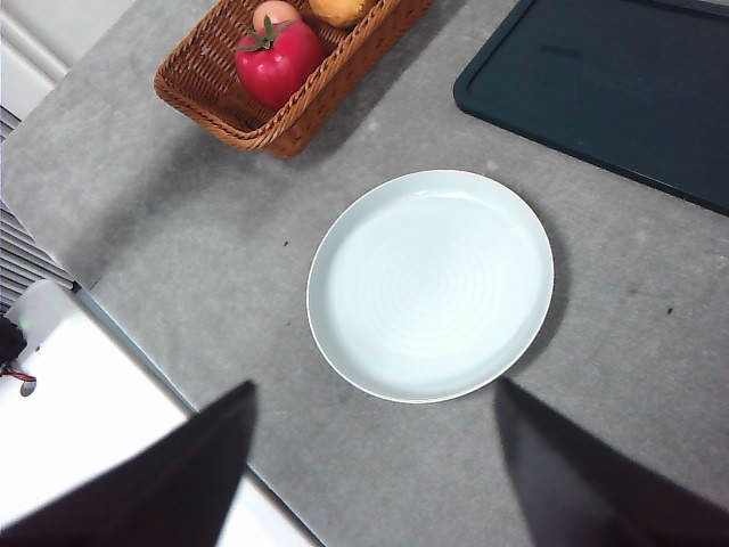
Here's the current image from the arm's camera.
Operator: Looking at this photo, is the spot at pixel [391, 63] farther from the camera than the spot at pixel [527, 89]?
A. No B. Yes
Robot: B.
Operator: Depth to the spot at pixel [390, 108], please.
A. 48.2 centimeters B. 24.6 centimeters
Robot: A.
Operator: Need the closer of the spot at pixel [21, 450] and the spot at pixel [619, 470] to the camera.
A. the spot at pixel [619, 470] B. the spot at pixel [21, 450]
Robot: A.
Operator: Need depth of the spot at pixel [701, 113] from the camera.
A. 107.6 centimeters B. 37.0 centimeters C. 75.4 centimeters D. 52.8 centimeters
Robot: B.
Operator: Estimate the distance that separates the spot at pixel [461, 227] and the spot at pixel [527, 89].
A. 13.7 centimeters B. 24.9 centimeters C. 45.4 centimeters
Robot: A.
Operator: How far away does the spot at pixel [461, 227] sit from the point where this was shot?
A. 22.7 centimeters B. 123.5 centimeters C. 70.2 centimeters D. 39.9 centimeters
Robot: D.
